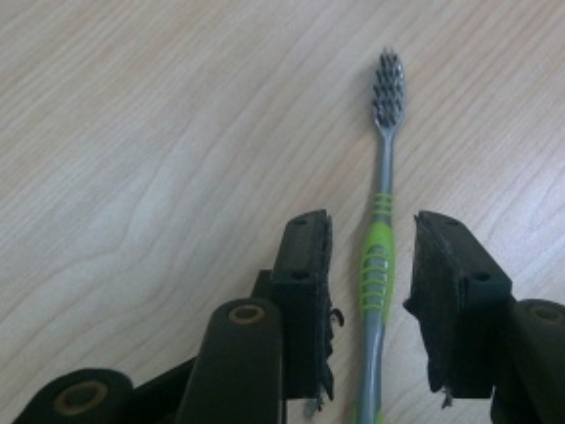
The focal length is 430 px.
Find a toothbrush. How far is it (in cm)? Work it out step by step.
Pixel: (376, 272)
Edges: (363, 258), (394, 260)
Apparent size = sqrt((394 - 363)^2 + (260 - 258)^2) = 31 px
Actual size ≈ 1.2 cm
Depth = focal length * actual size / apparent size = 430 * 1.2 / 31 = 16.6 cm
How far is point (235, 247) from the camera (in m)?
0.171
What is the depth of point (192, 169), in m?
0.172
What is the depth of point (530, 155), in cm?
17.7
